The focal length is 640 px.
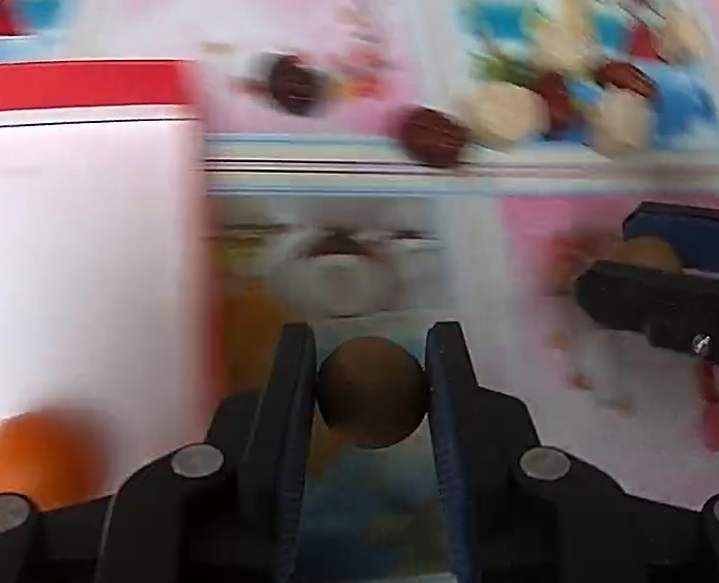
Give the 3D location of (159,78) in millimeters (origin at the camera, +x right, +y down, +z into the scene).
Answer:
(-63, -65, 184)

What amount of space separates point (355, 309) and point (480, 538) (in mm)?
135

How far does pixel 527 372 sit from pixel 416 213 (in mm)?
67

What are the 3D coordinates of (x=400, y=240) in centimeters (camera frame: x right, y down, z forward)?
(1.4, -1.7, 21.6)

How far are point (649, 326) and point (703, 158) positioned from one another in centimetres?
14.9

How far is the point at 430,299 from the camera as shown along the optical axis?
0.211 meters

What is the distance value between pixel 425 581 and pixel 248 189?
0.460 ft

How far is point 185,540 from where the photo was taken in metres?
0.070

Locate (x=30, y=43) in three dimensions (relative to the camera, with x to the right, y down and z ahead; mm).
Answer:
(-133, -94, 215)

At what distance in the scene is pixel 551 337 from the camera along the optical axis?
213mm

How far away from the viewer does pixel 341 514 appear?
0.604 ft

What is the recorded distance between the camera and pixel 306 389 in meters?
0.105

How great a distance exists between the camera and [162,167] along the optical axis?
199mm

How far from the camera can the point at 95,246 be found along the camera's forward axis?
18.7cm

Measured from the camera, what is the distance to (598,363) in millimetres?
213

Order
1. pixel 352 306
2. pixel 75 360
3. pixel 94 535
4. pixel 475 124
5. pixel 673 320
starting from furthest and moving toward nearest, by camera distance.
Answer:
pixel 475 124 > pixel 352 306 > pixel 75 360 > pixel 673 320 > pixel 94 535

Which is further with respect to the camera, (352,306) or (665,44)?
(665,44)

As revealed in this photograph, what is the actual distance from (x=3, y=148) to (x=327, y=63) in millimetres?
126

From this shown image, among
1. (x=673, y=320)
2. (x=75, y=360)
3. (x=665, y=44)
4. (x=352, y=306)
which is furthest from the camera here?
(x=665, y=44)

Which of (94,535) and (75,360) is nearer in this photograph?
(94,535)

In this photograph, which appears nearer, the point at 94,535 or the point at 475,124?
the point at 94,535

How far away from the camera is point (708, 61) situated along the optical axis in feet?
0.883
